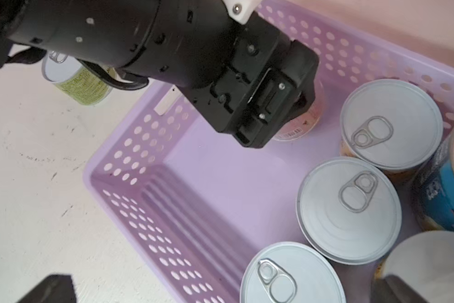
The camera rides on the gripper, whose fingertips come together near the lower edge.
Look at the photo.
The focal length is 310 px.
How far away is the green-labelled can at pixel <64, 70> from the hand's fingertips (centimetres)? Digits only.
39.7
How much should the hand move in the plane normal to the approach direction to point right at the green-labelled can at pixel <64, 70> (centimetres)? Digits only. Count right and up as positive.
(-22.0, -4.2)
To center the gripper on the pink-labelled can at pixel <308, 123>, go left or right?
right
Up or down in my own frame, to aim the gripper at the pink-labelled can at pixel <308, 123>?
down
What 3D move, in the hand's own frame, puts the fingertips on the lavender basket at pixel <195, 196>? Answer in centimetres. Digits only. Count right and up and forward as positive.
(-3.9, -14.0, 21.0)
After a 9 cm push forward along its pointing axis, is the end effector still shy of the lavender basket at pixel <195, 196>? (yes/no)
yes
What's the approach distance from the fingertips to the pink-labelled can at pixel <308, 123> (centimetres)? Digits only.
20.9
